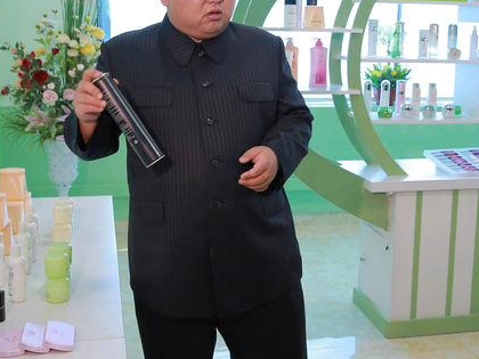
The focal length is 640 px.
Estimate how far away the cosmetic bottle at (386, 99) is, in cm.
366.1
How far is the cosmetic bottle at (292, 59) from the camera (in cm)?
344.3
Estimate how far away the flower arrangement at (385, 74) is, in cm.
386.1
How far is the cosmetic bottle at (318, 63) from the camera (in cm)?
349.2
